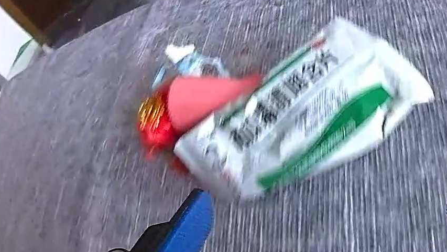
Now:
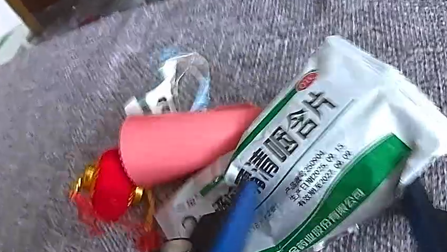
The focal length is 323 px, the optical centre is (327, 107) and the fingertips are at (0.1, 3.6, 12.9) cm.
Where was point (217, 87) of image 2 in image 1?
[231, 46]
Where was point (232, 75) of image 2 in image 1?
[242, 35]
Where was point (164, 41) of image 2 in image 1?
[185, 21]
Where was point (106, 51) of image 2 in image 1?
[135, 34]
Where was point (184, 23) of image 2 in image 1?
[200, 5]
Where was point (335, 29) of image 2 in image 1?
out of view
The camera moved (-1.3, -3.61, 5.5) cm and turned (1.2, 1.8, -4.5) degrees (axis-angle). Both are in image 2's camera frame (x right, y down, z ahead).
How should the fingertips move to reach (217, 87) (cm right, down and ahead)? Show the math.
Same point in image 1: (231, 46)
Lens distortion: too large to triangulate
Depth: about 17.7 cm
Right of the camera: about -6.3 cm
Down from the camera: about -1.1 cm
From the fingertips = (right, down, depth) - fingertips = (-6.3, -1.1, 17.7) - (0.1, 3.6, 12.9) = (-6.4, -4.7, 4.8) cm
Between the fingers? no
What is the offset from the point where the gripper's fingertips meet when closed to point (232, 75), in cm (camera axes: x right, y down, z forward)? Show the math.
Same point in image 1: (242, 35)
Lens distortion: too large to triangulate
Depth: about 17.9 cm
Right of the camera = (x - centre x) * depth / focal length = (232 - 327) * 17.9 / 323 = -5.3 cm
Down from the camera = (y - centre y) * depth / focal length = (75 - 107) * 17.9 / 323 = -1.8 cm
From the fingertips = (right, down, depth) - fingertips = (-5.3, -1.8, 17.9) - (0.1, 3.6, 12.9) = (-5.4, -5.4, 5.0) cm
Between the fingers? no
